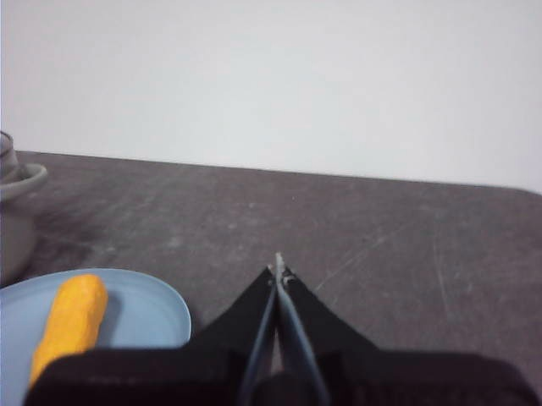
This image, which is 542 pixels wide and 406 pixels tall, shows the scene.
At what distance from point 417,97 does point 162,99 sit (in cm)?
48.2

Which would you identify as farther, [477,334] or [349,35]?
[349,35]

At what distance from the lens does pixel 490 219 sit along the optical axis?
60.5 cm

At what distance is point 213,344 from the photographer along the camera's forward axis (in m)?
0.080

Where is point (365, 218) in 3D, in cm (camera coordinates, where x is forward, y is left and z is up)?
(58.4, -13.4, -2.6)

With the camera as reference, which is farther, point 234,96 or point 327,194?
point 234,96

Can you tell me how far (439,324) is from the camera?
368 mm

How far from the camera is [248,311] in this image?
9.5 centimetres

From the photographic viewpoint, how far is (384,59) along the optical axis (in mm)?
675

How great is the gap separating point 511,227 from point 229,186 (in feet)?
1.499

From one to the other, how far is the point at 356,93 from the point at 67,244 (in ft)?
1.739

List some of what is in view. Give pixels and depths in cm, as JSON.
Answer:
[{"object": "corn", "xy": [72, 326], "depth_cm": 29.1}, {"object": "plate", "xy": [144, 313], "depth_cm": 35.7}]

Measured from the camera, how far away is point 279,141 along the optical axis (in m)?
0.759

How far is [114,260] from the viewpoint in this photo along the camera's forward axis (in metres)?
0.448

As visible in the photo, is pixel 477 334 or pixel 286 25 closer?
pixel 477 334

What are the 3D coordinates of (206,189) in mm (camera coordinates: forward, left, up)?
(668, 125, 21)

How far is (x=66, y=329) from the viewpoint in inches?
11.33

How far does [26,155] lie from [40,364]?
0.680 m
